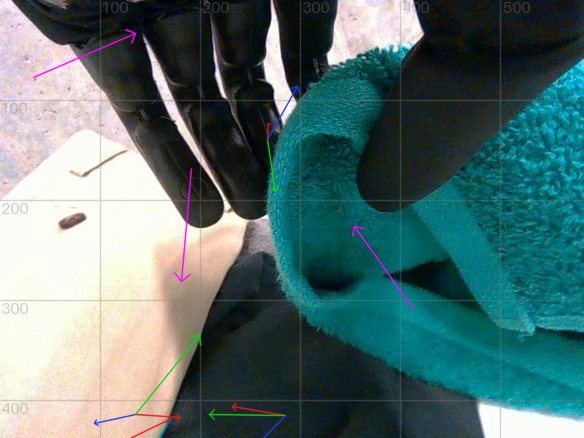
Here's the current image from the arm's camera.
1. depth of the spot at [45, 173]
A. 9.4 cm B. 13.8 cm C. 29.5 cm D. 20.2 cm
C. 29.5 cm
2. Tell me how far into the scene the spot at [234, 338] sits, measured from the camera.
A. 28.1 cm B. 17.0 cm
B. 17.0 cm
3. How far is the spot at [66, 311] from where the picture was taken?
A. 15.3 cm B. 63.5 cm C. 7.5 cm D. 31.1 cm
A. 15.3 cm
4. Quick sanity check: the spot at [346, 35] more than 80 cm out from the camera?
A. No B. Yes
A. No
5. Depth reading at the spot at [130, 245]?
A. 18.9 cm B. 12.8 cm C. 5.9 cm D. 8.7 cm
A. 18.9 cm
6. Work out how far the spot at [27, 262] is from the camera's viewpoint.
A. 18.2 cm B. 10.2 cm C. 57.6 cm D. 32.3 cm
A. 18.2 cm
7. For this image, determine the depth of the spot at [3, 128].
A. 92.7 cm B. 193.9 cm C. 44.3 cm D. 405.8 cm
C. 44.3 cm
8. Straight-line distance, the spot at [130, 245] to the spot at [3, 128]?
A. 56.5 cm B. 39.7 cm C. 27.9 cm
B. 39.7 cm
